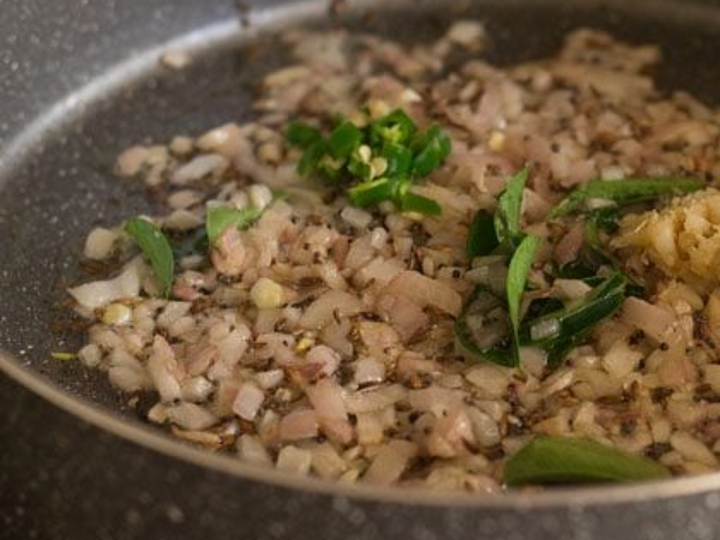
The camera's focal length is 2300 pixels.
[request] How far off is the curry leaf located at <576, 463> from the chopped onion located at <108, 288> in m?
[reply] The chopped onion located at <108, 288> and the curry leaf located at <576, 463> sit about 0.131 m from each other.
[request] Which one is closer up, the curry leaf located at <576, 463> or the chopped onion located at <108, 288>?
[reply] Comparing the curry leaf located at <576, 463> with the chopped onion located at <108, 288>, the nearer to the camera is the curry leaf.
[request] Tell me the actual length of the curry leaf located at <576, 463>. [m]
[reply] The estimate for the length of the curry leaf located at <576, 463> is 0.031 m.
